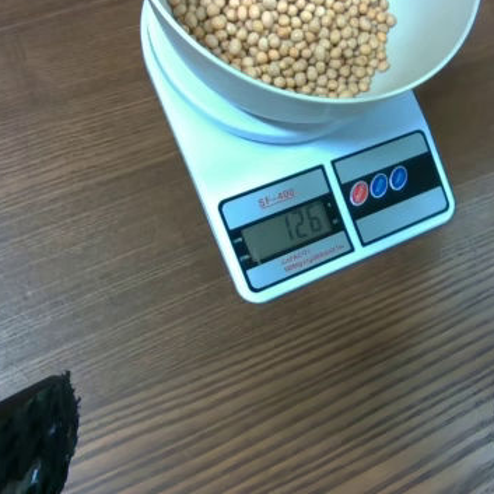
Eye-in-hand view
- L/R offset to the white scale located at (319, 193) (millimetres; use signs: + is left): -13
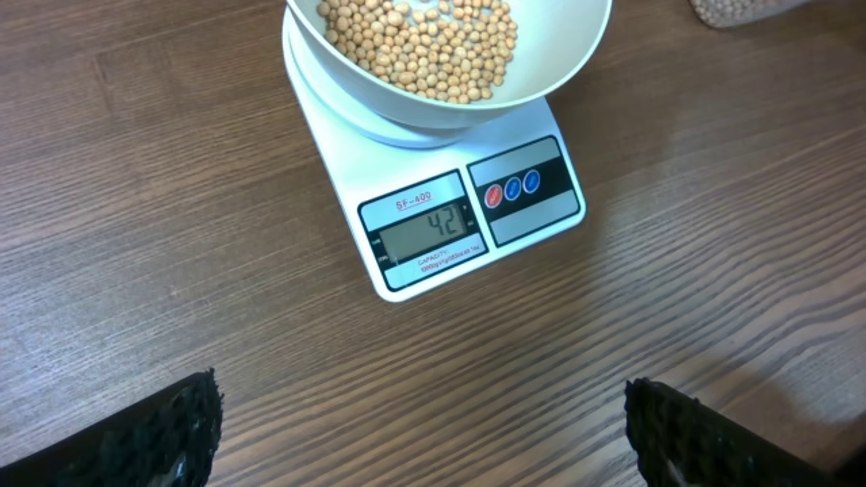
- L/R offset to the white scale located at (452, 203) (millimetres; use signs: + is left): -12
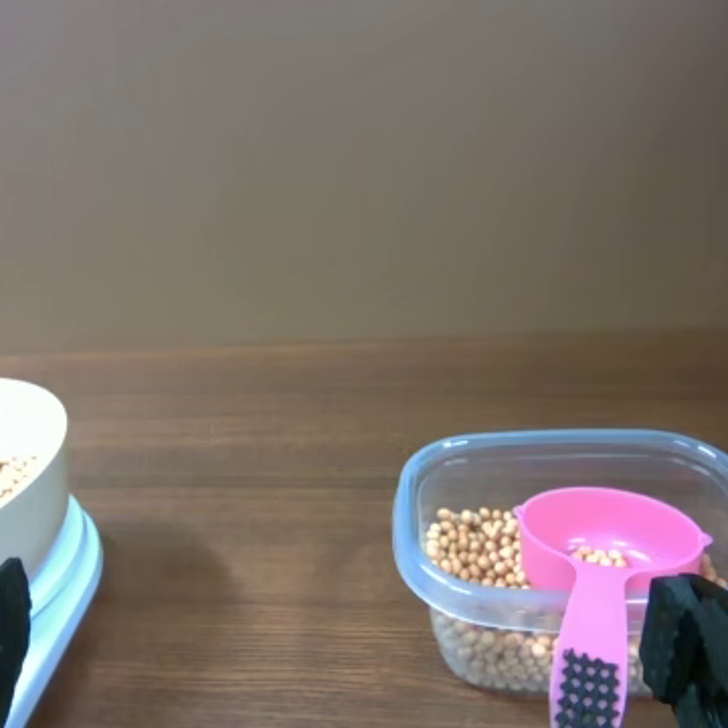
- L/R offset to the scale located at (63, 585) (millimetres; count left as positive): 141
